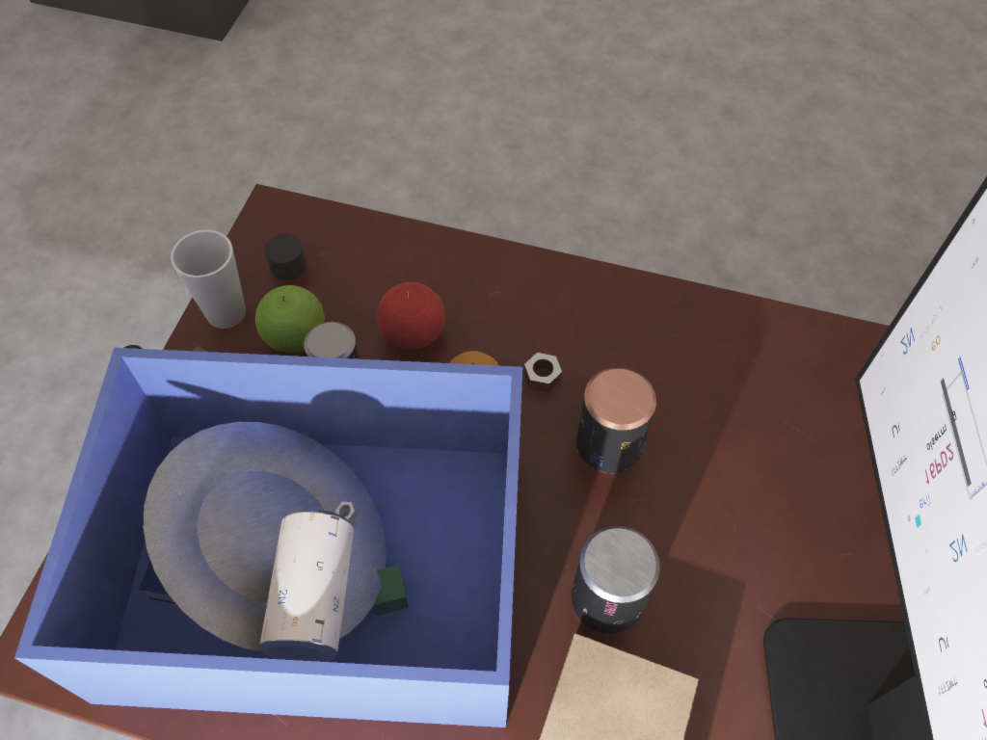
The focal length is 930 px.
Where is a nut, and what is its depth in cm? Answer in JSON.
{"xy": [545, 363], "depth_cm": 108.6}
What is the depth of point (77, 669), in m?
0.770
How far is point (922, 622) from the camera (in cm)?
75.4
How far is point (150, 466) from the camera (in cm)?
98.5
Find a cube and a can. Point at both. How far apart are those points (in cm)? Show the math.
Cube: at (390, 591), depth ≈ 91.4 cm
Can: at (614, 579), depth ≈ 84.7 cm
Gap across the image ≈ 21.4 cm
Depth gap = 91.4 - 84.7 = 6.7 cm
Total distance = sqrt(gap across the image^2 + depth gap^2) = sqrt(21.4^2 + 6.7^2) = 22.4 cm
